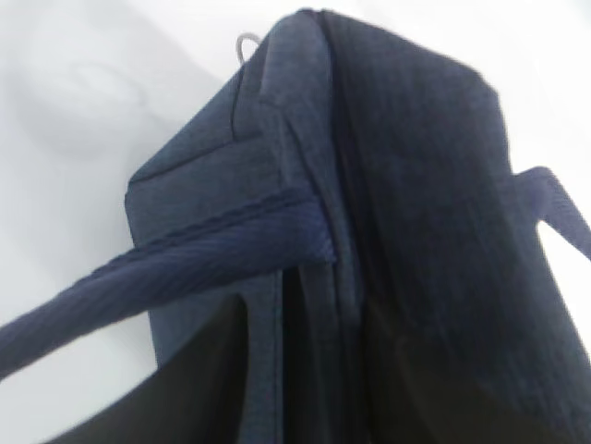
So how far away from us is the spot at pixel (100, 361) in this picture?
10.1 in
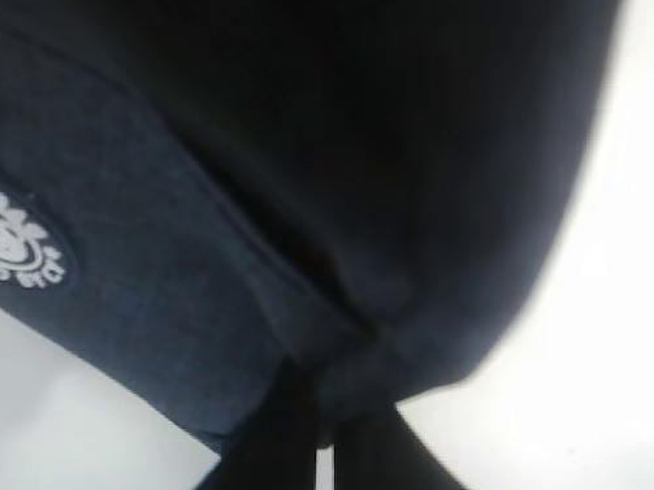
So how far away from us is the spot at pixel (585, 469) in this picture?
9.6 in
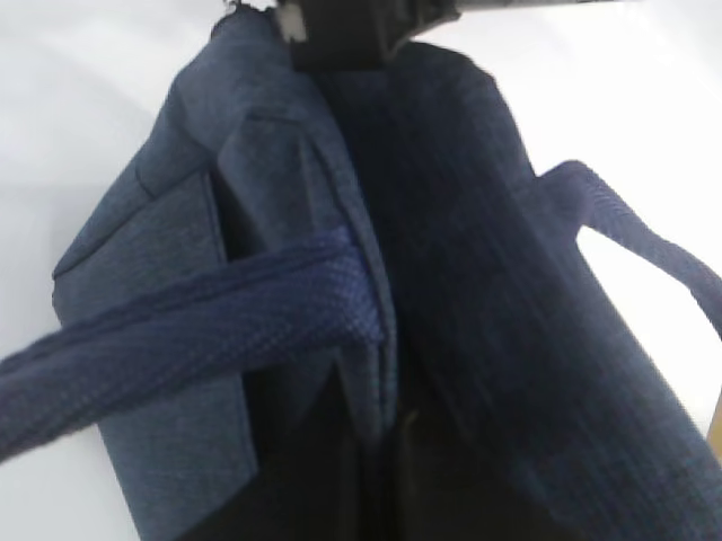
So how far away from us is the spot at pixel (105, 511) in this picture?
9.6 in
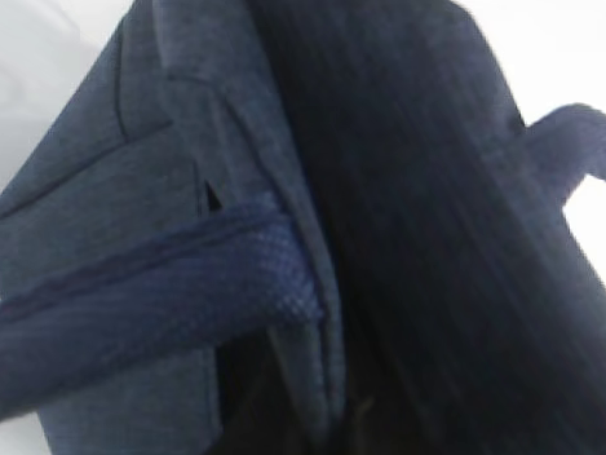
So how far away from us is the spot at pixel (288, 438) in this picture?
3.3 in
